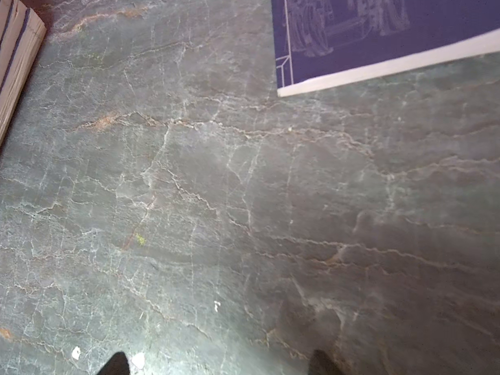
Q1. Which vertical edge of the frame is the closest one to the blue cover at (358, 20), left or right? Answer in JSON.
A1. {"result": "right"}

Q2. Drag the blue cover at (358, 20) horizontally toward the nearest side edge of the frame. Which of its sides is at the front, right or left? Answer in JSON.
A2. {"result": "right"}

